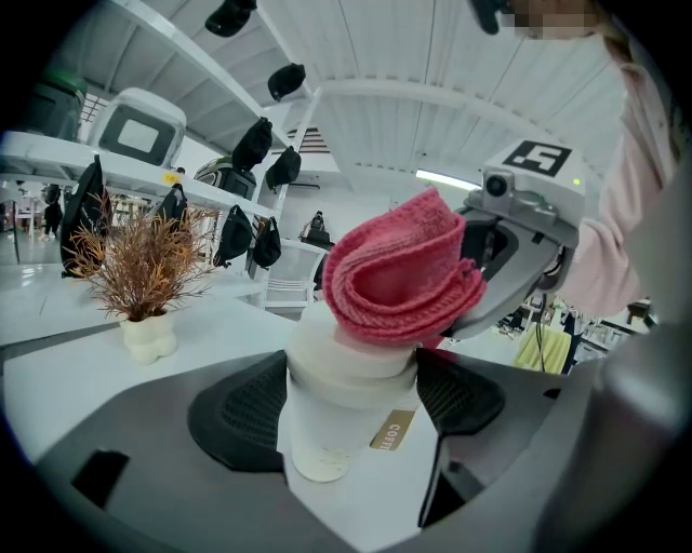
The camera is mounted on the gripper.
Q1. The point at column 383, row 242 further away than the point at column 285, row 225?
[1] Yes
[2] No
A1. 2

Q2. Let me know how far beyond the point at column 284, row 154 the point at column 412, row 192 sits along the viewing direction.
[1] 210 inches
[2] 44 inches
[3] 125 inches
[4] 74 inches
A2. 3

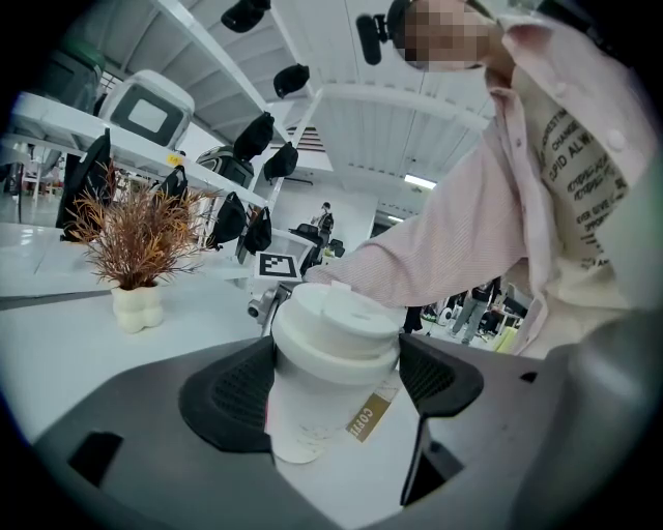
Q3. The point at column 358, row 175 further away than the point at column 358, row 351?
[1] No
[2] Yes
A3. 2

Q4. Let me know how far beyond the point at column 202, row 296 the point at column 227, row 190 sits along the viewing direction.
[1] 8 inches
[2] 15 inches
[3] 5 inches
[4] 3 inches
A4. 1

